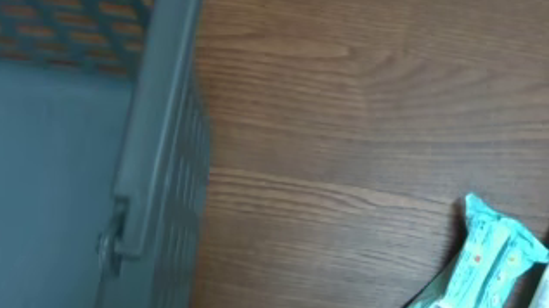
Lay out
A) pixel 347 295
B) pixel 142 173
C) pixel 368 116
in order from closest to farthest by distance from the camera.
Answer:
pixel 142 173
pixel 347 295
pixel 368 116

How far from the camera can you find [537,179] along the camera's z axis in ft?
1.506

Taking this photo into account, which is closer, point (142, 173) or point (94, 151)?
point (142, 173)

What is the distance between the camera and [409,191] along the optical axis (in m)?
0.466

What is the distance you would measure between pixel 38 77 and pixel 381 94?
27.7 centimetres

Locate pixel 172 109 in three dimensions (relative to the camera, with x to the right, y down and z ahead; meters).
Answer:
(-0.033, -0.014, 0.203)

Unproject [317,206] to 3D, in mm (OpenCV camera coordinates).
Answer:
(37, 44, 470)

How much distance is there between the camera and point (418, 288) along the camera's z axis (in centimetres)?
44.7

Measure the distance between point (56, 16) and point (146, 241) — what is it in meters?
0.251

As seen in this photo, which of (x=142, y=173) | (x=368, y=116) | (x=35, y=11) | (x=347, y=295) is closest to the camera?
(x=142, y=173)

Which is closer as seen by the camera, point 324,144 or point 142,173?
point 142,173

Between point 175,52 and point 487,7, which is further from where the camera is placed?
point 487,7

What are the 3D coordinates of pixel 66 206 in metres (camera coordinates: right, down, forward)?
(-0.158, 0.043, 0.471)

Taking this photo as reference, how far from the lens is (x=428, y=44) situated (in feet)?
1.620

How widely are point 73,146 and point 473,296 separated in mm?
337

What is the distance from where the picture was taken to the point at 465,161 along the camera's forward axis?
1.534 feet

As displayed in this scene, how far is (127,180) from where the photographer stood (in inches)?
7.87

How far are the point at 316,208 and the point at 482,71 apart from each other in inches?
7.53

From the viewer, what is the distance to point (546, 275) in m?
0.413

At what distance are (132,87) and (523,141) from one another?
1.088 ft

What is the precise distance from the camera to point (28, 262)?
46.5 centimetres

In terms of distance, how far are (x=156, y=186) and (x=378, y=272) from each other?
0.295 meters

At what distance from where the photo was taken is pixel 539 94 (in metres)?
0.476
